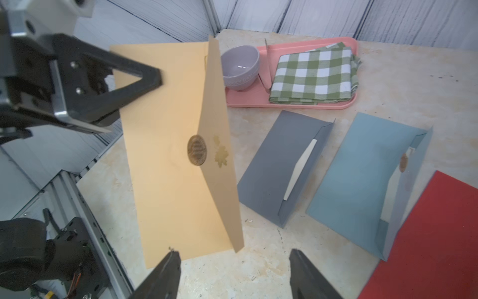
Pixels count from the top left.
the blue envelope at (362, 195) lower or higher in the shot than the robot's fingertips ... higher
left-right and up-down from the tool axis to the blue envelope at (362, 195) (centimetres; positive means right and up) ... 19.6, -7.6
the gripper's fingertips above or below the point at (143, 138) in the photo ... below
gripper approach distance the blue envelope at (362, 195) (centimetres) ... 14.8
